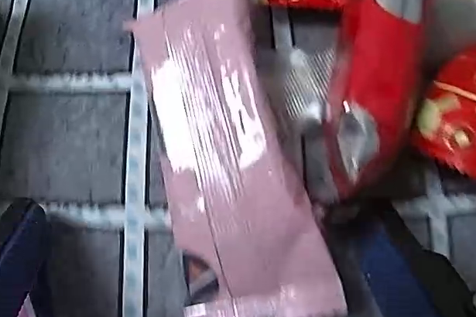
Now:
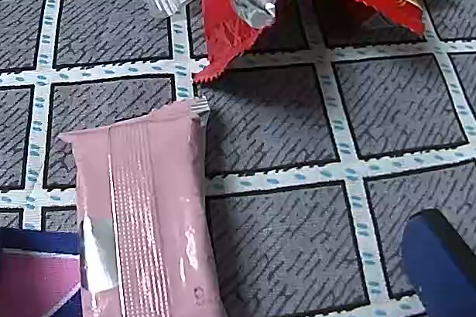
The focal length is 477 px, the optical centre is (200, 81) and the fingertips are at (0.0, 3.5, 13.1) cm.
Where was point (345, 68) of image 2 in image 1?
[458, 224]
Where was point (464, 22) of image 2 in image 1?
out of view
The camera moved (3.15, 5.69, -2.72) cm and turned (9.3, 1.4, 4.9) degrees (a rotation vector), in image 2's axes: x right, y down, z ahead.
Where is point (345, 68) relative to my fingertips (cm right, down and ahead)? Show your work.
Match in image 1: (458, 224)
Lens distortion: large, but it has little effect on this depth
Corrected for the turn = (458, 224) rotated by (-9.3, -1.4, -4.9) degrees = (473, 287)
Parallax in y = 287 - 68 = 219 px
Pixels from centre = 287 - 81 = 206 px
Depth = (focal length * move down - pixels from centre * move ahead) / parallax = (477 * 5.69 - 206 * (-2.72)) / 219 = (2714.13 - (-560.32)) / 219 = 3274.45 / 219 = 15.0 cm
Right of the camera ≈ 4.7 cm
Down from the camera ≈ -0.4 cm
Offset = (right, down, depth) - fingertips = (4.7, -0.4, 15.0) - (0.0, 3.5, 13.1) = (4.7, -3.9, 1.9) cm
Between the fingers? no
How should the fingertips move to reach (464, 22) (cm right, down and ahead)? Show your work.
Match in image 1: out of view, so can't triangulate
Estimated depth ≈ 15.2 cm
Right of the camera ≈ 9.5 cm
Down from the camera ≈ -2.2 cm
Offset = (right, down, depth) - fingertips = (9.5, -2.2, 15.2) - (0.0, 3.5, 13.1) = (9.5, -5.7, 2.1) cm
Between the fingers? no
